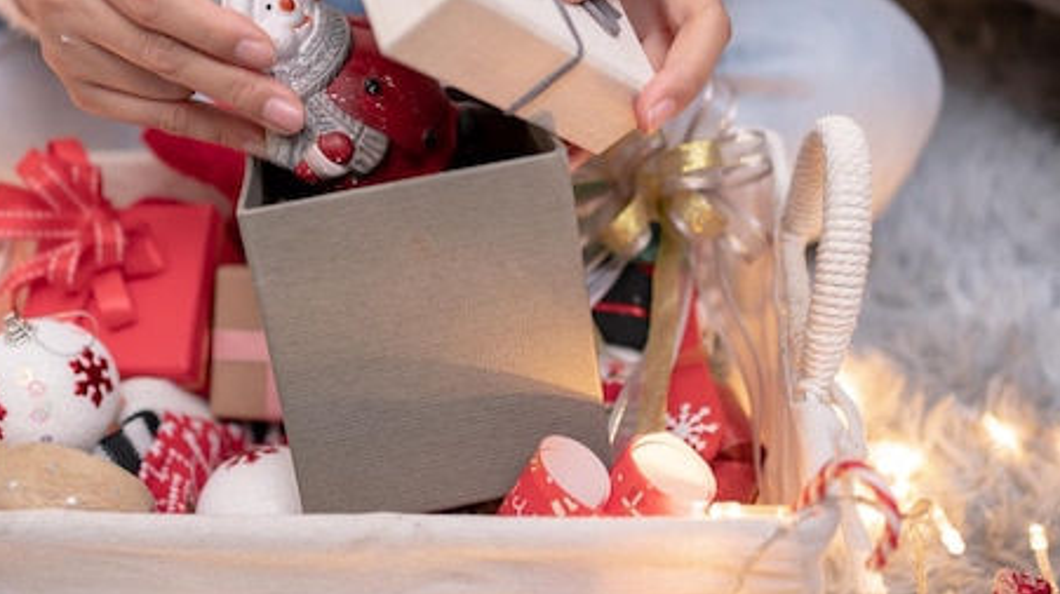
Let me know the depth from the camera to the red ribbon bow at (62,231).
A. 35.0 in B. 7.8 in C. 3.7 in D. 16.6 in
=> A. 35.0 in
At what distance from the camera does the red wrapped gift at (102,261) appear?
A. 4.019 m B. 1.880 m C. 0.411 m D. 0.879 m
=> D. 0.879 m
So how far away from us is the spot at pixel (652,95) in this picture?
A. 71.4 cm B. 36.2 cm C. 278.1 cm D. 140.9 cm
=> A. 71.4 cm
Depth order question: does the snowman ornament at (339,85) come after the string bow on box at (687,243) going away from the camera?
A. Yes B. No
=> B. No
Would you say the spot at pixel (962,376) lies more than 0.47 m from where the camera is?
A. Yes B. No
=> A. Yes
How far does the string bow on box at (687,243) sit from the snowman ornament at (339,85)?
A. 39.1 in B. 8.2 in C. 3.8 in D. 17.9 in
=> B. 8.2 in
